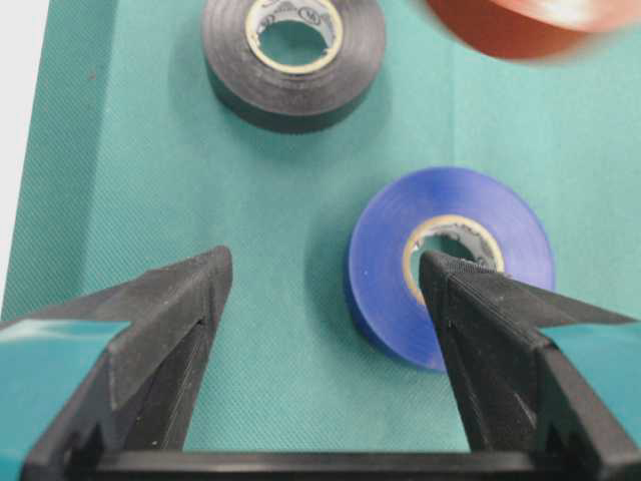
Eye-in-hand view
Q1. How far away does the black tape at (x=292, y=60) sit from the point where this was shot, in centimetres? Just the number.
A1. 25.7

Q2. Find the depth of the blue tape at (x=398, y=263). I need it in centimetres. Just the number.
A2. 22.2

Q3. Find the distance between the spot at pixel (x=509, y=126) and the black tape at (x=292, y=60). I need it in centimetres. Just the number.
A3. 9.2

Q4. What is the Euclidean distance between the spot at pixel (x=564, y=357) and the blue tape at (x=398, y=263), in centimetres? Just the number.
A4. 13.3

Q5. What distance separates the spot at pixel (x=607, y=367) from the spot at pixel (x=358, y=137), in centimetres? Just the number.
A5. 17.4

